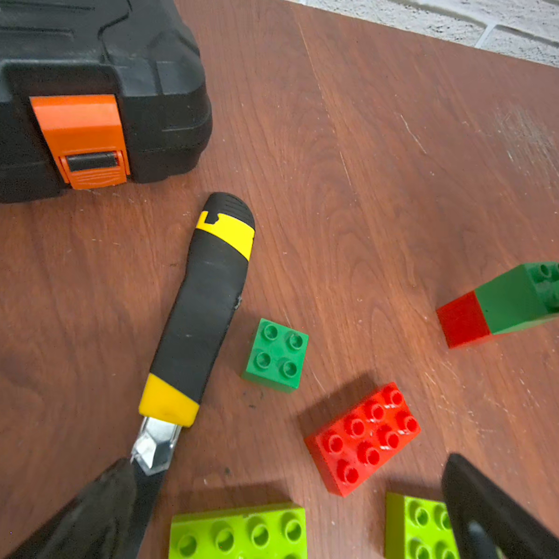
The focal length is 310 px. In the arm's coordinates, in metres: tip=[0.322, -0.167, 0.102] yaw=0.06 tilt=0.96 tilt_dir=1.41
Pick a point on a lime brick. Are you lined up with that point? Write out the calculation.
Lime brick: at (239, 532)
Spot straight below the gripper: (244, 459)
Error right in the image ~ -0.005 m
Error up in the image ~ -0.027 m
Image right, in the arm's axes = (cos(yaw), sin(yaw)) = (cos(0.06), sin(0.06)) = (0.998, 0.060)
Image up, in the arm's axes = (-sin(yaw), cos(yaw)) = (-0.060, 0.998)
Move = error right * image right + error up * image up = -0.005 * (0.998, 0.060) + (-0.027) * (-0.060, 0.998) = (-0.003, -0.027) m
Target = tip + move = (0.322, -0.167) + (-0.003, -0.027) = (0.319, -0.194) m
Distance to move = sqrt((-0.003)**2 + (-0.027)**2) = 0.027 m
Lined up (within 0.02 m)? 0.027 >= 0.02, so no
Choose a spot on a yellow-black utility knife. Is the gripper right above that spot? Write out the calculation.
Yellow-black utility knife: at (199, 310)
Spot straight below the gripper: (244, 459)
Error right in the image ~ -0.034 m
Error up in the image ~ 0.072 m
Image right, in the arm's axes = (cos(yaw), sin(yaw)) = (cos(0.06), sin(0.06)) = (0.998, 0.060)
Image up, in the arm's axes = (-sin(yaw), cos(yaw)) = (-0.060, 0.998)
Move = error right * image right + error up * image up = -0.034 * (0.998, 0.060) + 0.072 * (-0.060, 0.998) = (-0.038, 0.070) m
Target = tip + move = (0.322, -0.167) + (-0.038, 0.070) = (0.284, -0.097) m
Distance to move = sqrt((-0.038)**2 + 0.070**2) = 0.080 m
Lined up (within 0.02 m)? 0.080 >= 0.02, so no
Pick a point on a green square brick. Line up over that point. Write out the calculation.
Green square brick: at (276, 352)
Spot straight below the gripper: (244, 459)
Error right in the image ~ 0.012 m
Error up in the image ~ 0.051 m
Image right, in the arm's axes = (cos(yaw), sin(yaw)) = (cos(0.06), sin(0.06)) = (0.998, 0.060)
Image up, in the arm's axes = (-sin(yaw), cos(yaw)) = (-0.060, 0.998)
Move = error right * image right + error up * image up = 0.012 * (0.998, 0.060) + 0.051 * (-0.060, 0.998) = (0.009, 0.052) m
Target = tip + move = (0.322, -0.167) + (0.009, 0.052) = (0.331, -0.115) m
Distance to move = sqrt(0.009**2 + 0.052**2) = 0.053 m
Lined up before moving (within 0.02 m)? 0.053 >= 0.02, so no
